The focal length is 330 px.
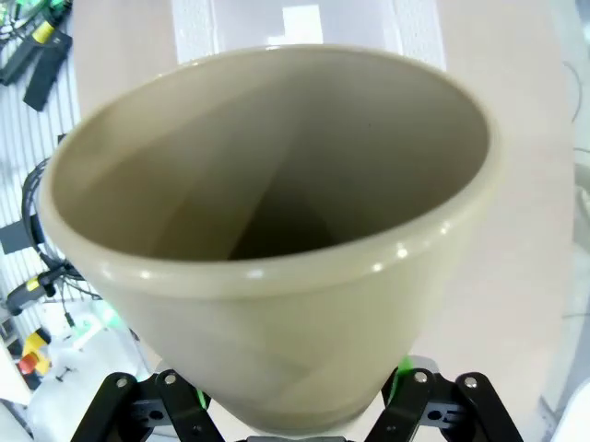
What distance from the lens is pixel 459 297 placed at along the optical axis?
0.36 meters

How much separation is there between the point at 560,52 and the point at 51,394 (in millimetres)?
857

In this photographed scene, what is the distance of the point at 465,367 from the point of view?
0.39m

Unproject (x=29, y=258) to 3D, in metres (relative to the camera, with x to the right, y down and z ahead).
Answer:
(-0.561, 0.054, 0.540)

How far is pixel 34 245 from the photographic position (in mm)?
507

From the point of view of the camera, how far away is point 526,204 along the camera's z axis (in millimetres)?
327

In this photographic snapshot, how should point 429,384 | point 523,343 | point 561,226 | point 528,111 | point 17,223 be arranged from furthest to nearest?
point 17,223 → point 523,343 → point 561,226 → point 528,111 → point 429,384

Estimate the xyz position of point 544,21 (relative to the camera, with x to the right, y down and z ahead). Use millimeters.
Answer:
(298, -254, 261)

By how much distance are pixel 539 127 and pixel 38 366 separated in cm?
99.7

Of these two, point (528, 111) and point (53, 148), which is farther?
point (53, 148)

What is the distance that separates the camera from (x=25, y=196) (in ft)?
1.57

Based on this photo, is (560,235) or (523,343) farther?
(523,343)

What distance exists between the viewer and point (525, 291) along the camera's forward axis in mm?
357

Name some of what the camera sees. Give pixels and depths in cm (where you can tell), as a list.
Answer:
- basket (194, 23): 29.4 cm
- cup (277, 276)

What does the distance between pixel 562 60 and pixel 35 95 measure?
822mm

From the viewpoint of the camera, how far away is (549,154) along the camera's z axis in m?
0.31

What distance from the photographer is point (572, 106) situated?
0.29m

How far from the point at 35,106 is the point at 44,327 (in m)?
0.47
